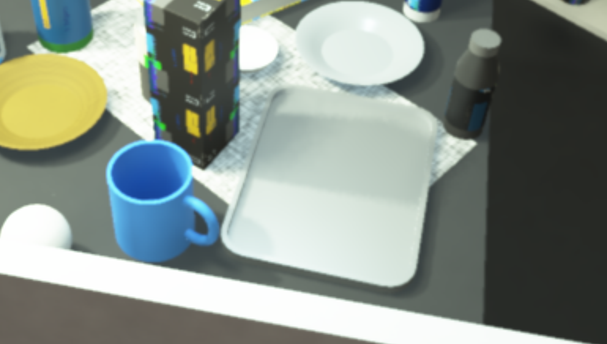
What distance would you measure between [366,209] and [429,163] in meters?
0.093

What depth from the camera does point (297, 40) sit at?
43.32 inches

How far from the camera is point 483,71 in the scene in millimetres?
963

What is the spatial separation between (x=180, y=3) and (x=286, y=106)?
0.240 metres

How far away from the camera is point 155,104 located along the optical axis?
3.105 ft

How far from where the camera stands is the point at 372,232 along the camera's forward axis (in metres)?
0.935

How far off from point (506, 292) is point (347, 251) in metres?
0.808

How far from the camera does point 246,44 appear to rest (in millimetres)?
1113

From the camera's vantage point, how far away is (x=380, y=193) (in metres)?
0.971

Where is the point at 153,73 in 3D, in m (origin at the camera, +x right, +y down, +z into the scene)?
(-0.151, -0.100, 0.912)

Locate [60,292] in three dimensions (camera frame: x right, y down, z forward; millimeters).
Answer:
(-126, 62, 468)

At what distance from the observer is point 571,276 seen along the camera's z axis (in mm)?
1681

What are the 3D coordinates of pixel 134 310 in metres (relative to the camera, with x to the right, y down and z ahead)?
(-0.087, 0.071, 0.468)

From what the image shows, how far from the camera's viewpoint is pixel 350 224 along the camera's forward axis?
94.0cm

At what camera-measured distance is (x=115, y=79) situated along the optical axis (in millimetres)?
1067

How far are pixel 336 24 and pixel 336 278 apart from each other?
0.386 m
